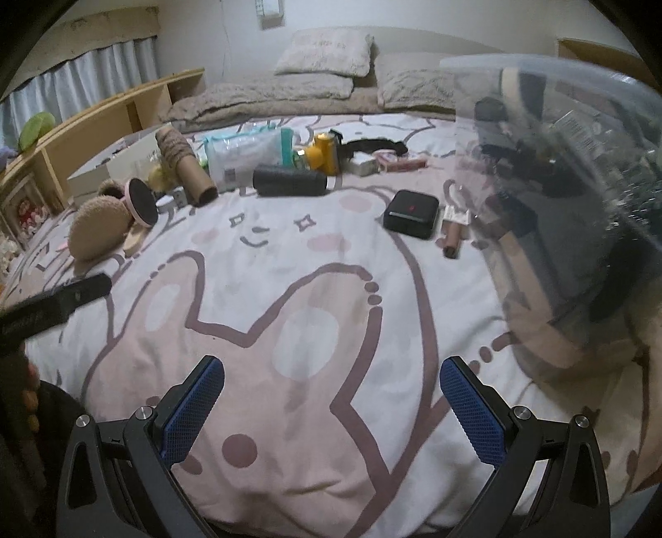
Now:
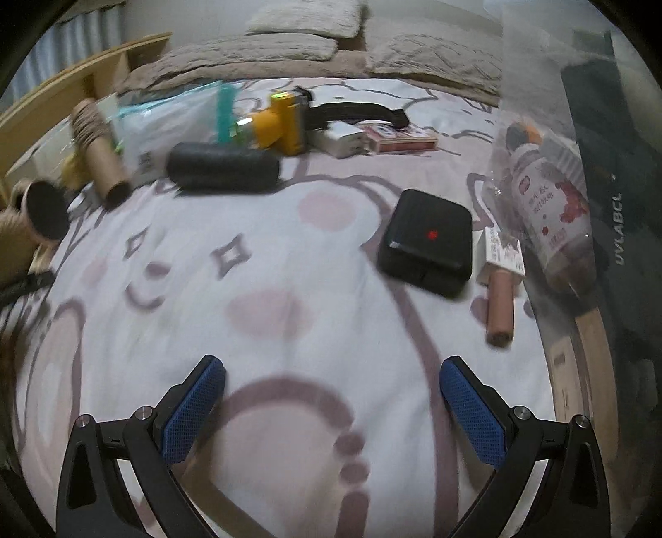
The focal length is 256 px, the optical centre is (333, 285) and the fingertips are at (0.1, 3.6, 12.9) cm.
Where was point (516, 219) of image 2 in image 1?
[470, 201]
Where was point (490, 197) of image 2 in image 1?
[459, 193]
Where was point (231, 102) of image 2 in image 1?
[290, 140]
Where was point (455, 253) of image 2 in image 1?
[423, 215]
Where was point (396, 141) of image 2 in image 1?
[398, 164]
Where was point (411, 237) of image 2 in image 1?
[400, 209]
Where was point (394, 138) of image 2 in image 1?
[396, 162]
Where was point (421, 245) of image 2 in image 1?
[405, 212]
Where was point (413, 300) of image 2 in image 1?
[403, 239]
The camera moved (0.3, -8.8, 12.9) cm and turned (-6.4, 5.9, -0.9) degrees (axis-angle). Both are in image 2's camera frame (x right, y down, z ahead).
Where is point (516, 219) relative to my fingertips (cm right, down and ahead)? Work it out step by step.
Match in image 1: (470, 201)
Lens distortion: too large to triangulate
Depth ≈ 15.6 cm
Right of the camera ≈ 14.2 cm
Down from the camera ≈ -5.1 cm
From the fingertips = (right, down, depth) - fingertips = (14.2, -5.1, 15.6) - (0.1, 3.6, 12.9) = (14.1, -8.7, 2.7) cm
Between the fingers? no
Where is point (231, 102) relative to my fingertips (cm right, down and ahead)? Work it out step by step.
Match in image 1: (290, 140)
Lens distortion: too large to triangulate
Depth ≈ 20.0 cm
Right of the camera ≈ -10.7 cm
Down from the camera ≈ -19.0 cm
From the fingertips = (right, down, depth) - fingertips = (-10.7, -19.0, 20.0) - (0.1, 3.6, 12.9) = (-10.8, -22.6, 7.1) cm
Between the fingers? no
